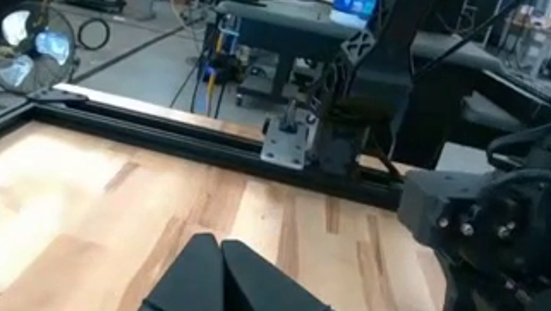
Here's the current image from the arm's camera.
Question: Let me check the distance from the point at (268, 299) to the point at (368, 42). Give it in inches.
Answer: 20.8 inches

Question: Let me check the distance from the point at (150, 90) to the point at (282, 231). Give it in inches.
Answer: 128.1 inches

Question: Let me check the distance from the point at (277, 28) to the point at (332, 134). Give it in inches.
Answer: 13.2 inches

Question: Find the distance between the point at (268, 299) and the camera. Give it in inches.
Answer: 3.1 inches

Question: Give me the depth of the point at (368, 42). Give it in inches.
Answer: 22.9 inches

